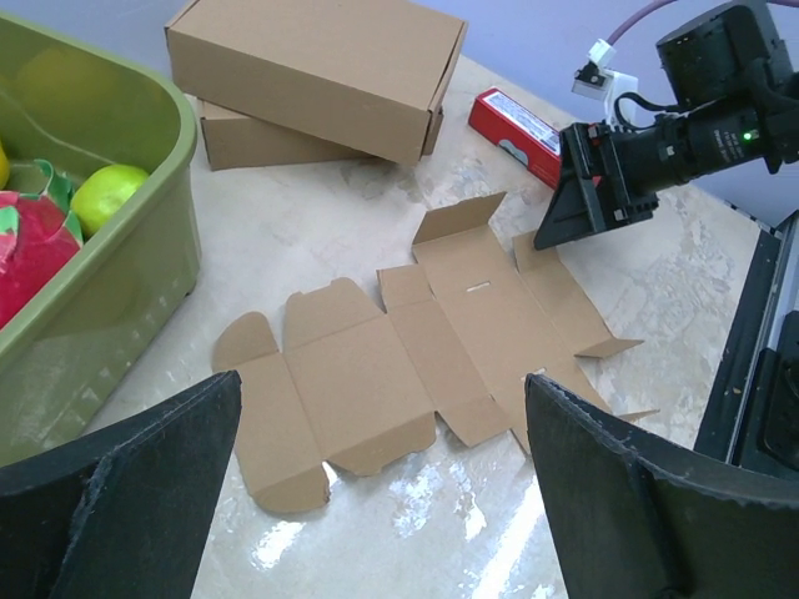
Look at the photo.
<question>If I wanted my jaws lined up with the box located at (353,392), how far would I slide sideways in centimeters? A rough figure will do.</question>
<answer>left by 4</answer>
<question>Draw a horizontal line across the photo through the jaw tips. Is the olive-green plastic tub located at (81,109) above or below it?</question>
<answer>above</answer>
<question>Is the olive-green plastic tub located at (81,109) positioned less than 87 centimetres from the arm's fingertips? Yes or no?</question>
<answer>yes</answer>
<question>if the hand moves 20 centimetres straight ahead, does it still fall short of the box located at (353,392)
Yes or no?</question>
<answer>no</answer>
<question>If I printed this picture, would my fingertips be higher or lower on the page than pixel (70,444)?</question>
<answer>higher</answer>
